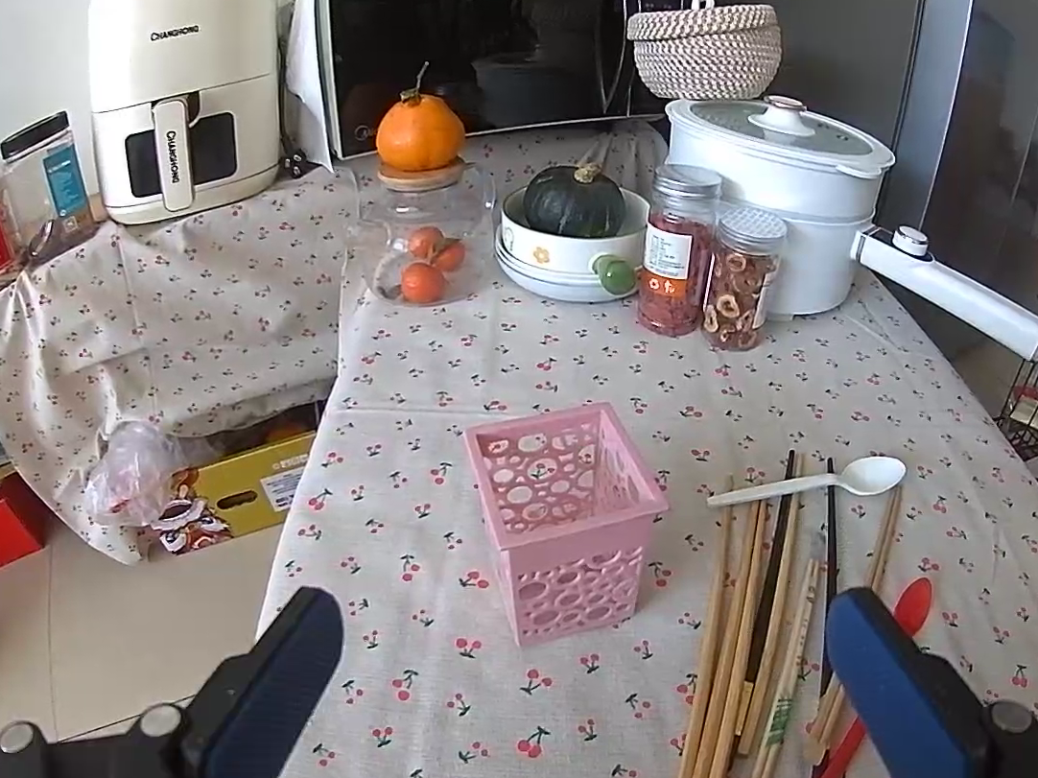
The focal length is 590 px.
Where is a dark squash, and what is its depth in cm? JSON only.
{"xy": [578, 202], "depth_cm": 52.0}
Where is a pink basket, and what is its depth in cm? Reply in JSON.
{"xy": [573, 502], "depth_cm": 33.7}
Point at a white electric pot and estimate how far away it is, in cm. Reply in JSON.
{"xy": [787, 159], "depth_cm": 43.6}
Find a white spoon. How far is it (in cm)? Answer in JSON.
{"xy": [866, 476], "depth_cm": 40.6}
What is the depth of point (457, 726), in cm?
26.6
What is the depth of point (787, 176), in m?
0.449
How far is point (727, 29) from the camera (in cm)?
47.1
